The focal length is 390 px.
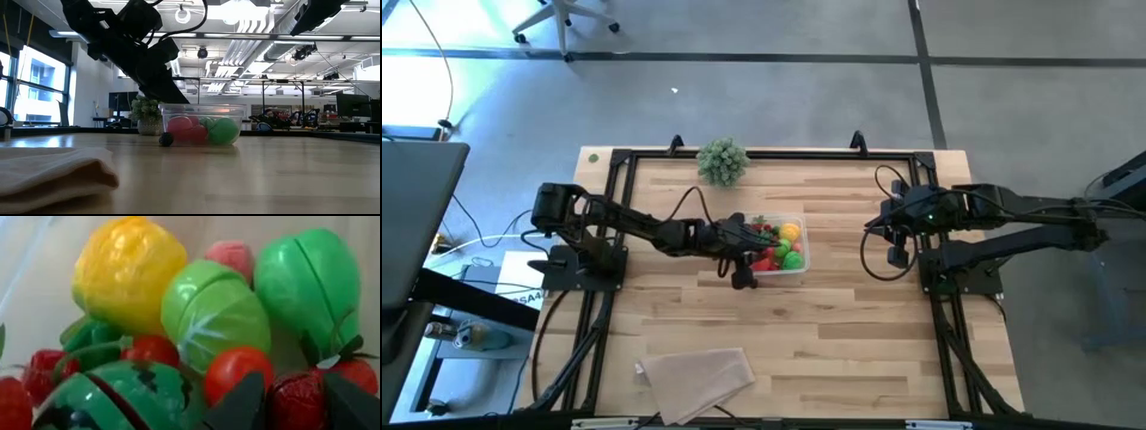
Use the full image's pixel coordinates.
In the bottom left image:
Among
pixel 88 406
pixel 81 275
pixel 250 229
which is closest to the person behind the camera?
pixel 88 406

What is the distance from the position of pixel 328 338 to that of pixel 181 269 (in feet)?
0.223

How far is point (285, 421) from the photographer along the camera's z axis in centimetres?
8.8

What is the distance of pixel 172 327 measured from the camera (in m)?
0.158

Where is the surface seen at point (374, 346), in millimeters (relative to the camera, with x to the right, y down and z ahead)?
(95, 12, 187)

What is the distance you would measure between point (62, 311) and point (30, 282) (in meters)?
0.029

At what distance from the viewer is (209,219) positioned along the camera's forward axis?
0.812ft

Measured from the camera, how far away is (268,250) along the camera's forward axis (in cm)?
16.9

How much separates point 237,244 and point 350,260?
58 millimetres

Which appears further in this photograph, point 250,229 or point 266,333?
point 250,229

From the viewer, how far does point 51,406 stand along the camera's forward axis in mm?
127

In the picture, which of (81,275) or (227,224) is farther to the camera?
(227,224)

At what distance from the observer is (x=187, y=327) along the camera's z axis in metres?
0.150

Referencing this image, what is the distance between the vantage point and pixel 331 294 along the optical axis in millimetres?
153

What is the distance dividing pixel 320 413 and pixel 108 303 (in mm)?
109

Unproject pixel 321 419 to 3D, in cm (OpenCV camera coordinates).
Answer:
(3.1, 2.3, 8.8)

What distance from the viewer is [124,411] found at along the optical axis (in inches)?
4.74
